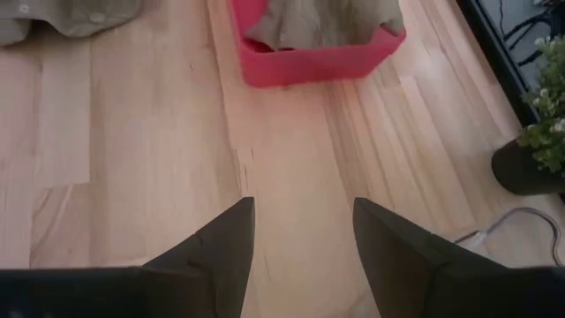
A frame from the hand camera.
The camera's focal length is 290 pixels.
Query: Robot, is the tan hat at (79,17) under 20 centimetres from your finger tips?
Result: no
